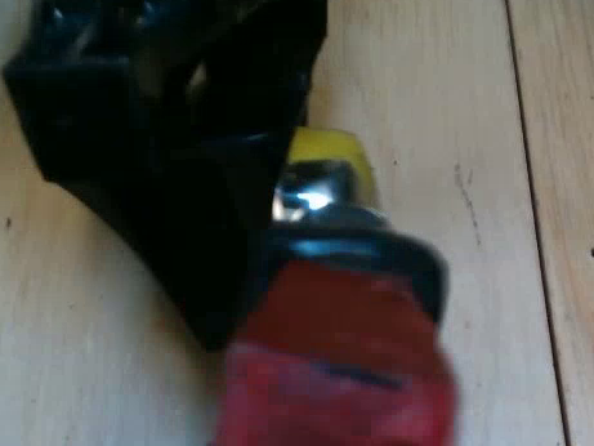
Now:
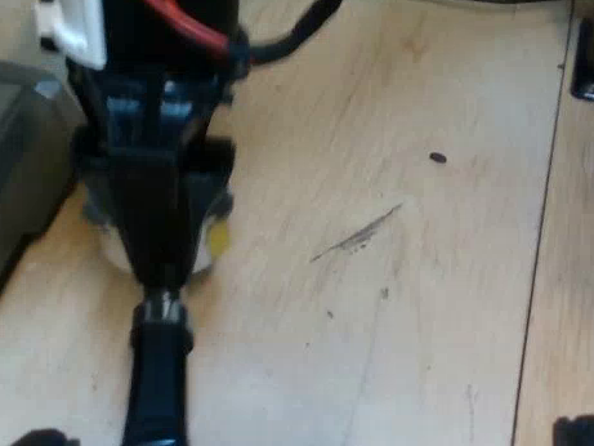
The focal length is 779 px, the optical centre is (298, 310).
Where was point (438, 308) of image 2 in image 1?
[386, 74]
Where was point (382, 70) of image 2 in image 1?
out of view
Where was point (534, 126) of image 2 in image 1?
out of view
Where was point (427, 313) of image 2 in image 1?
[372, 86]
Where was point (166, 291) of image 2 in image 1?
moved
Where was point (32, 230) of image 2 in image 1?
out of view
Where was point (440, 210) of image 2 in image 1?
out of view
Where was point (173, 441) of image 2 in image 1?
moved
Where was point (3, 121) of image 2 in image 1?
out of view
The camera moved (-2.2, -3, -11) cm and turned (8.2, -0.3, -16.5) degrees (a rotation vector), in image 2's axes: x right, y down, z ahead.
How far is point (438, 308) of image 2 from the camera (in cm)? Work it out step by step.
In image 1: (386, 74)
Lens distortion: small
With the camera's turn undone = (386, 74) rotated by (-8.2, 0.3, 16.5) degrees = (433, 224)
Parallax in y = 224 - 308 = -84 px
Pixels from centre = 224 - 310 = -86 px
Depth = (focal length * move down - pixels from centre * move ahead) / parallax = (779 * (-3) - (-86) * (-11)) / (-84) = (-2337 - 946) / (-84) = -3283 / (-84) = 39.1 cm
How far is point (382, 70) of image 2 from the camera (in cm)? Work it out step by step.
In image 1: out of view, so can't triangulate
Depth ≈ 49.2 cm
